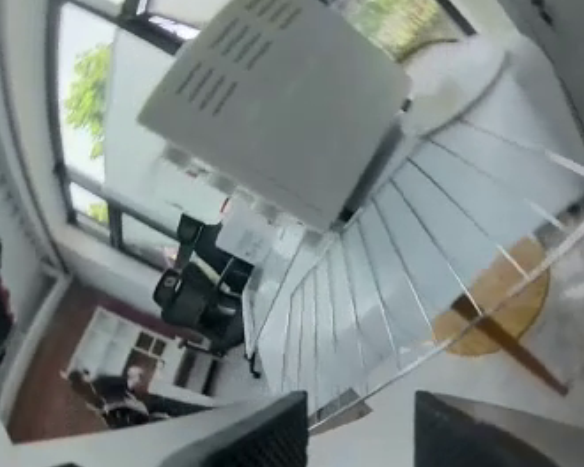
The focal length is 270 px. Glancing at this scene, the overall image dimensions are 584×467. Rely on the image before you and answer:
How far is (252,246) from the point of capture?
4.578 feet

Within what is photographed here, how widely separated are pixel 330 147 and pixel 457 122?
14.5 centimetres

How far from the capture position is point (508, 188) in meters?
0.149

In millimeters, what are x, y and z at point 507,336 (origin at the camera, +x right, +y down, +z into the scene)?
(399, 193, 374)

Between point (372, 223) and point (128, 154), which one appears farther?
point (128, 154)

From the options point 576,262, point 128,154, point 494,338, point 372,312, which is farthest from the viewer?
point 128,154

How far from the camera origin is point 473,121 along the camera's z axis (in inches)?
8.01

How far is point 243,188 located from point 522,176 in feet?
0.894

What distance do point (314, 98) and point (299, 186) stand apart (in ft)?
0.346

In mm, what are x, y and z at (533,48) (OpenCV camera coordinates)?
(251, -223, 194)

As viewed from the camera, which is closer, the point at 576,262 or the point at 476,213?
the point at 476,213

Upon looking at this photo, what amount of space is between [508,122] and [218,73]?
0.945 feet

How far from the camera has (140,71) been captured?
145.0 cm

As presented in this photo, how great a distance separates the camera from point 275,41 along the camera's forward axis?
284 mm

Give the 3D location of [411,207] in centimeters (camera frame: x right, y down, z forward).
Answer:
(11.3, -2.7, 23.9)

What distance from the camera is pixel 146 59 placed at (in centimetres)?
137.8

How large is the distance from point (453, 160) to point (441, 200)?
0.146 ft

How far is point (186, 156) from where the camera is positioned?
0.303 m

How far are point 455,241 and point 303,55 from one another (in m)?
0.270

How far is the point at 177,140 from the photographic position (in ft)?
0.928

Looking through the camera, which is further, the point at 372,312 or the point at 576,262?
the point at 576,262

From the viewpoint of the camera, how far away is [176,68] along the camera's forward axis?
27.0 centimetres

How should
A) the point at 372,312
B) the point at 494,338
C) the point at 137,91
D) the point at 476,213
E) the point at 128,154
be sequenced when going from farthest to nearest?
1. the point at 128,154
2. the point at 137,91
3. the point at 494,338
4. the point at 372,312
5. the point at 476,213
